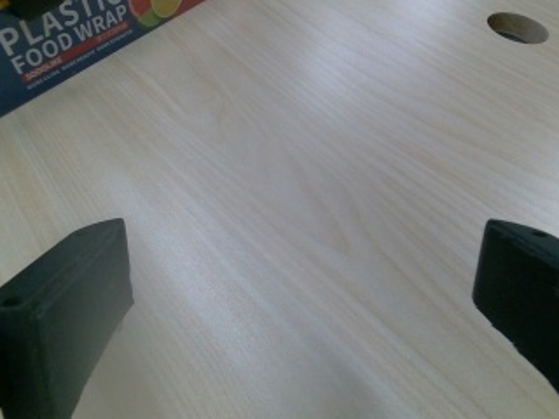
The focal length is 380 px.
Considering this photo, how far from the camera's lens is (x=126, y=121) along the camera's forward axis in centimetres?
22.2

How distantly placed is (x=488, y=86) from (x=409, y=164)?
0.356 feet

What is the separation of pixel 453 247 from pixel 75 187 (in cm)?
19.3

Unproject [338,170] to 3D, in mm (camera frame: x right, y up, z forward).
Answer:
(33, 22, 213)

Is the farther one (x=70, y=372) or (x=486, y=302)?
(x=486, y=302)

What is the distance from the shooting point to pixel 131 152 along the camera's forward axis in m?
0.208

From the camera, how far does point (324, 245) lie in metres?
0.184

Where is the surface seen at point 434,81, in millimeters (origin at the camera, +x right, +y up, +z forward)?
(109, 90, 270)

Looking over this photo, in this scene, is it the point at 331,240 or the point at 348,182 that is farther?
the point at 348,182

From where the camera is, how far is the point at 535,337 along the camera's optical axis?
78 mm

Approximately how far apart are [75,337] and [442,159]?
213 mm

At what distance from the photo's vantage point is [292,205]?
196mm

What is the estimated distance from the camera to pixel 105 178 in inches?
7.71

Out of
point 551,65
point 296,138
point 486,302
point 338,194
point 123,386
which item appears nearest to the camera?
point 486,302

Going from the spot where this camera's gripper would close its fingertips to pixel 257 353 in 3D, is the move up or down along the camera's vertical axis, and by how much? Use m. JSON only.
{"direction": "down", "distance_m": 0.052}

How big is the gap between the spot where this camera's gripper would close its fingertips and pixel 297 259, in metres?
0.068

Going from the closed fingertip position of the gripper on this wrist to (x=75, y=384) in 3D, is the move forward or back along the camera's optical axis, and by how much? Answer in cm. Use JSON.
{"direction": "back", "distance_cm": 4.6}

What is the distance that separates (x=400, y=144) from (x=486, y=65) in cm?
12.0

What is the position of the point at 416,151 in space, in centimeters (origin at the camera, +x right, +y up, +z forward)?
(8.1, 3.5, 22.7)

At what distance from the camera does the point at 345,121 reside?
0.238m

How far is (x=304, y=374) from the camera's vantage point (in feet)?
0.491

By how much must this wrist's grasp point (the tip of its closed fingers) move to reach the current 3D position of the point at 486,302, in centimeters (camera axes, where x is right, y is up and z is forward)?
(4.4, -1.6, -2.1)

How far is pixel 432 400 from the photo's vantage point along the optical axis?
148mm

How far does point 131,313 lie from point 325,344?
8.2 centimetres

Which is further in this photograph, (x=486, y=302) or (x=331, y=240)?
(x=331, y=240)

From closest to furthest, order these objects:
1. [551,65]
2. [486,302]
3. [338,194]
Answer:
[486,302] → [338,194] → [551,65]

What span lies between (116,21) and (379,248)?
226 millimetres
